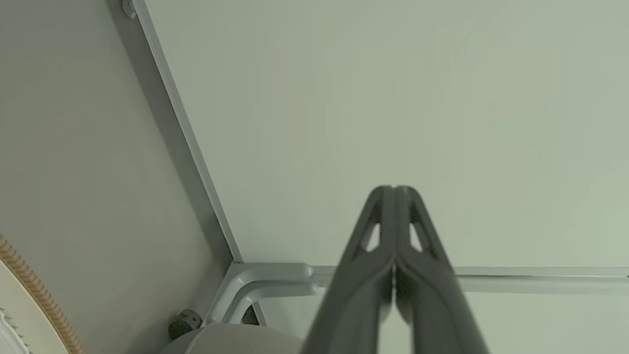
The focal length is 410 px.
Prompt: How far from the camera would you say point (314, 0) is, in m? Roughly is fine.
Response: 0.66m

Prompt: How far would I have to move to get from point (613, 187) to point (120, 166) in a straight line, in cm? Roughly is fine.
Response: 87cm

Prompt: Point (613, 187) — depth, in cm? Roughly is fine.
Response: 65cm

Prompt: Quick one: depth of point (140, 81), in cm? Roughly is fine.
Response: 84cm

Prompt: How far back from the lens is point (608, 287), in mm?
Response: 740mm

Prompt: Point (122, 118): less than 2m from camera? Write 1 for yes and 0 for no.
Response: 1

